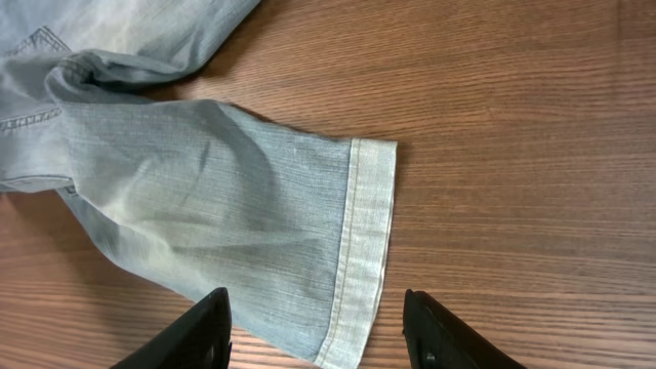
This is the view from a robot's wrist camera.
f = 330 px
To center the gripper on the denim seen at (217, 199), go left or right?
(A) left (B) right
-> (A)
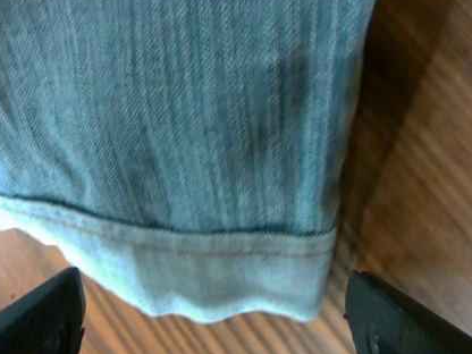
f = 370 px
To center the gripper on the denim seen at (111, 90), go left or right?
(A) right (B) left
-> (B)
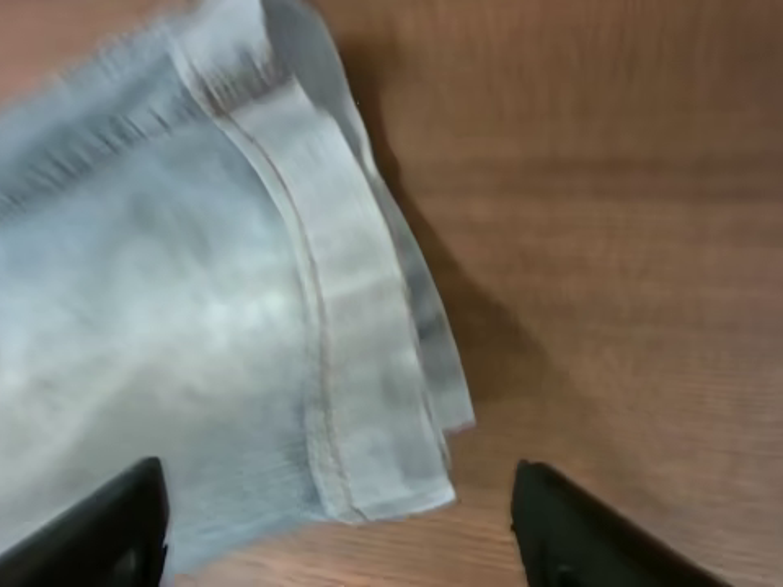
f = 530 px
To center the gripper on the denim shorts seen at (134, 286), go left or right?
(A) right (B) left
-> (B)
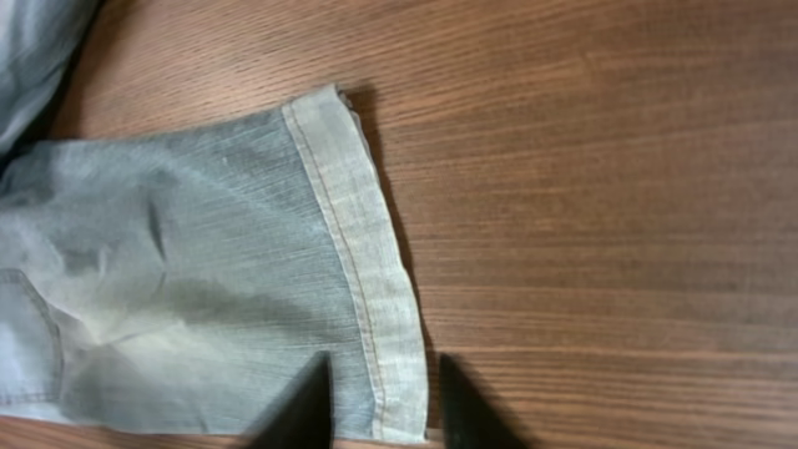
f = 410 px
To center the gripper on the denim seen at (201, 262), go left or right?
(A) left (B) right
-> (A)
